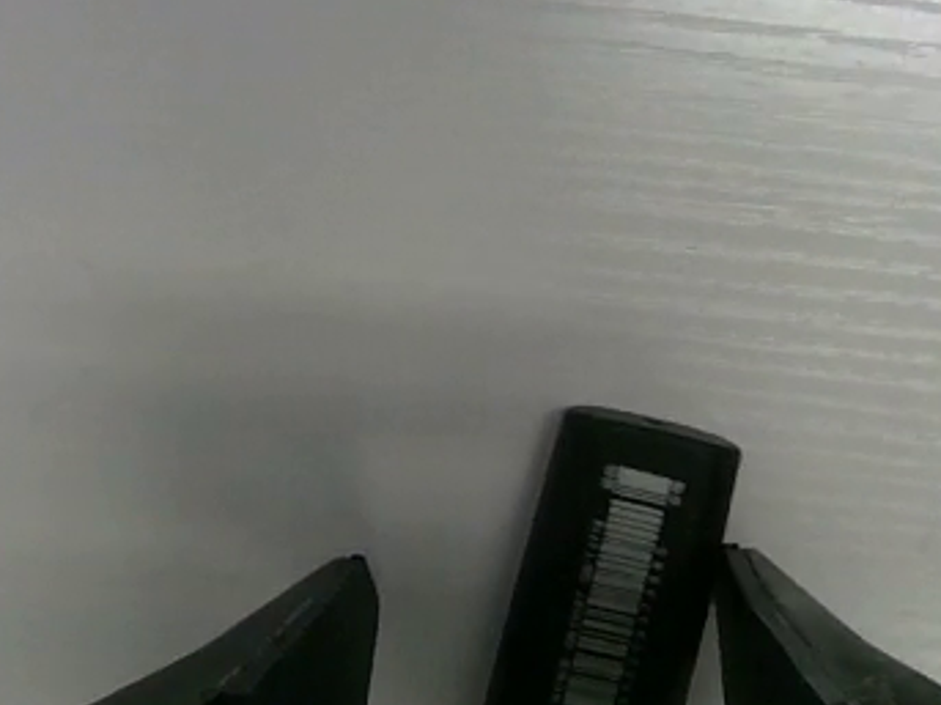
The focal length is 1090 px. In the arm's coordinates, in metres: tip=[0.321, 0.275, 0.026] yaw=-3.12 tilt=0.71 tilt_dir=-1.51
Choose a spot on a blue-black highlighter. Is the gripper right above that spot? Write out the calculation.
Blue-black highlighter: pixel (591, 681)
Spot straight below the gripper: (543, 581)
Gap right in the picture ≈ 0.007 m
Gap up in the picture ≈ -0.008 m
Picture right, in the arm's axes = (cos(yaw), sin(yaw)) = (cos(-3.12), sin(-3.12)) = (-1.000, -0.022)
Picture up, in the arm's axes = (-sin(yaw), cos(yaw)) = (0.022, -1.000)
Move = gap right * picture right + gap up * picture up = 0.007 * (-1.000, -0.022) + (-0.008) * (0.022, -1.000) = (-0.007, 0.008) m
Goal = tip + move = (0.321, 0.275) + (-0.007, 0.008) = (0.314, 0.283) m
Distance to move = sqrt((-0.007)^2 + 0.008^2) = 0.011 m
Lined up (within 0.02 m)? 0.011 < 0.02, so yes
